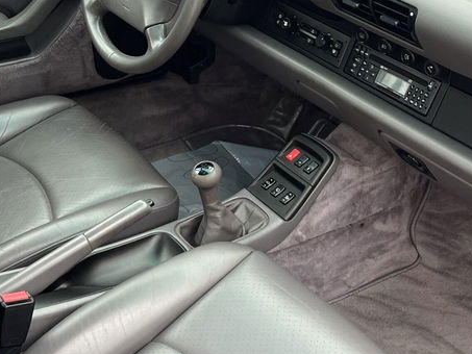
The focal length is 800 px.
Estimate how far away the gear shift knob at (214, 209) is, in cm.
128.3
